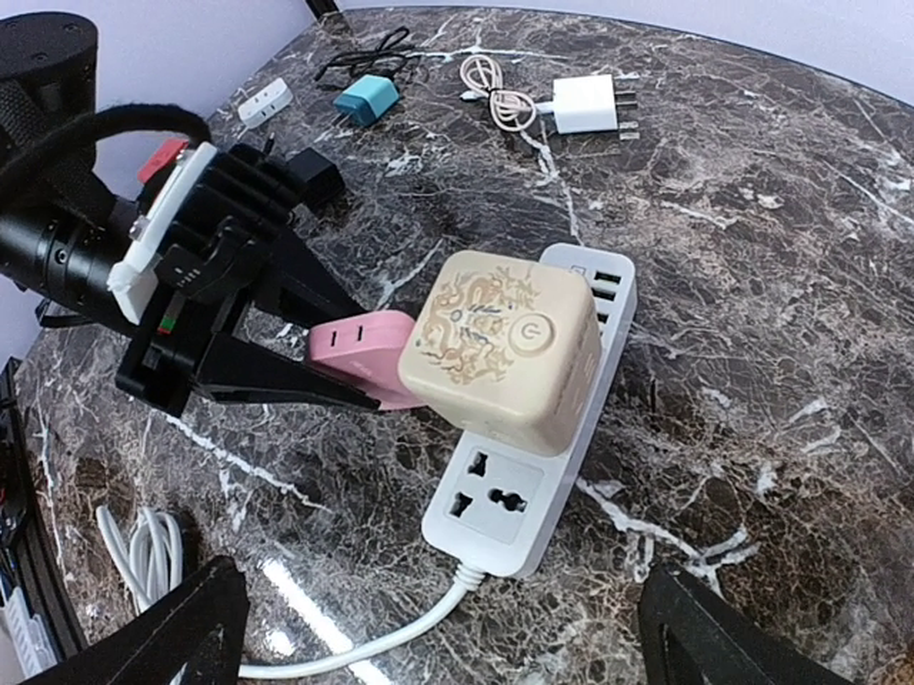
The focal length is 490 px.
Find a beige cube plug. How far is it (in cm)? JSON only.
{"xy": [500, 357], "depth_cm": 15.4}
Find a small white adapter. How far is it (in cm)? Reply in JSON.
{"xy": [274, 99], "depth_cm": 47.9}
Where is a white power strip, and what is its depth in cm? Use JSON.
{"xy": [493, 513], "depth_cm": 19.3}
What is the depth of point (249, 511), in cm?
26.9
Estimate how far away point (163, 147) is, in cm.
44.2
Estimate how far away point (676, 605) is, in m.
0.08
